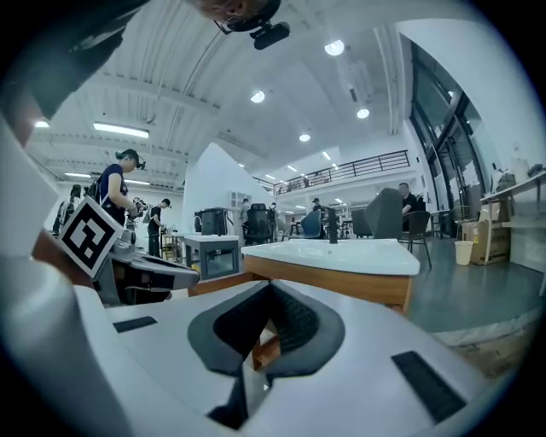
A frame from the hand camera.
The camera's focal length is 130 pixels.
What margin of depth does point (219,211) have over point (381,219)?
1.96 m.
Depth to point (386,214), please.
0.76 m.
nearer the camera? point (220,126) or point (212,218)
Point (220,126).
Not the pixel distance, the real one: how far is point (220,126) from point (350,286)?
2.70 m.
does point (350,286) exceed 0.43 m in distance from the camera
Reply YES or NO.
NO.
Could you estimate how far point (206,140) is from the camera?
2.27 m.
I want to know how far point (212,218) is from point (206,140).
1.67 m.
